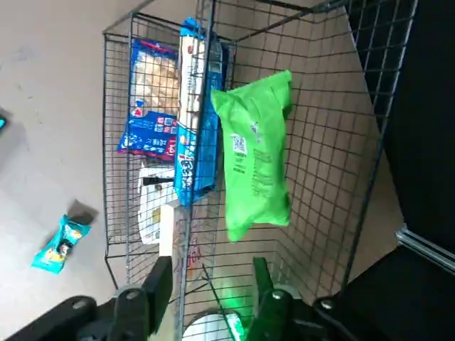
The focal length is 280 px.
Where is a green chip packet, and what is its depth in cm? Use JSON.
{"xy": [253, 110], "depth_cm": 18.1}
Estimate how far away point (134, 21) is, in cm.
47.8
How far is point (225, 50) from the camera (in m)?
0.354
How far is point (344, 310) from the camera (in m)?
0.096
